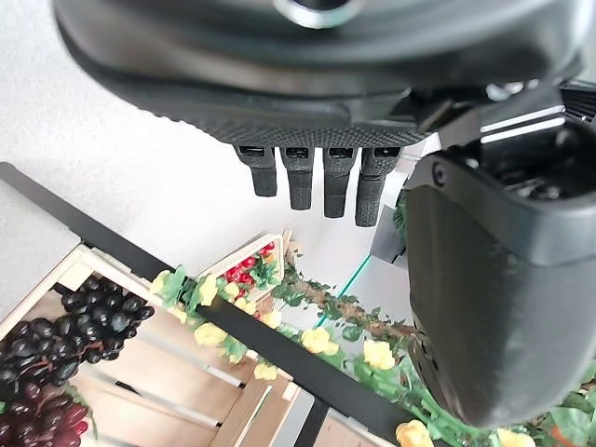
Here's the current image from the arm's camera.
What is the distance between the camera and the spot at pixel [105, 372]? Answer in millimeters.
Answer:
around 380 millimeters
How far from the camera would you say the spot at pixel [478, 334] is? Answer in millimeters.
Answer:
around 62 millimeters
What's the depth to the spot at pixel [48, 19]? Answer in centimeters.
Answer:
around 48.1 centimeters
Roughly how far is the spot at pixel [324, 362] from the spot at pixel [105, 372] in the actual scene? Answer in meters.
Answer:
around 0.313 meters
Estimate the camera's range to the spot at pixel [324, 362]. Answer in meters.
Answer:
around 0.287 meters
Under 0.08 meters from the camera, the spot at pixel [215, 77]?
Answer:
yes
